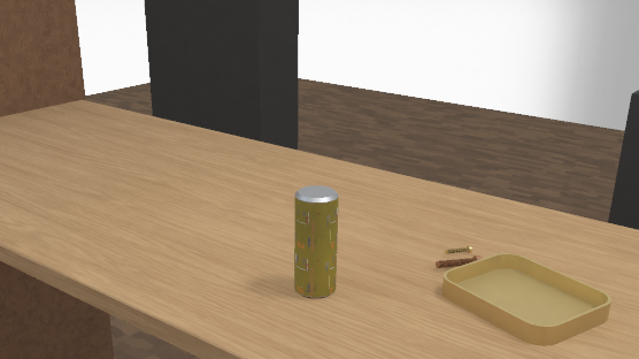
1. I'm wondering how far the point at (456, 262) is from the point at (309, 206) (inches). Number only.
10
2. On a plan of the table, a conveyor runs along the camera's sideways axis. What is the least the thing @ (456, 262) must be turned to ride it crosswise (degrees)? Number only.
76
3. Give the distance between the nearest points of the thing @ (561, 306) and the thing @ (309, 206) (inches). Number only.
5
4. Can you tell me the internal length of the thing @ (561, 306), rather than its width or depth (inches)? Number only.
6
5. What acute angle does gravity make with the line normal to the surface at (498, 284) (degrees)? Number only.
0
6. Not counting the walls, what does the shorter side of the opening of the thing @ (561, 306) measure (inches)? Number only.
5
